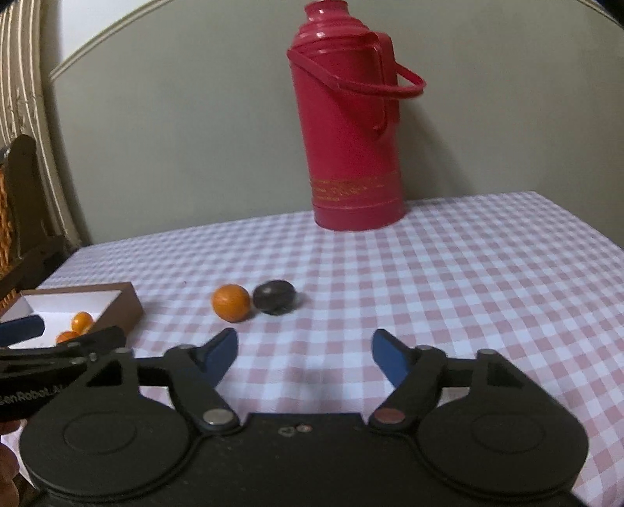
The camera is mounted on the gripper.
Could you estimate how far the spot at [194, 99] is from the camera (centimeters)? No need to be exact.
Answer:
49
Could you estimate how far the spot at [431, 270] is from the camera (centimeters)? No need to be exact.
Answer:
30
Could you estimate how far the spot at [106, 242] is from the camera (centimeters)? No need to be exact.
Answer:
68
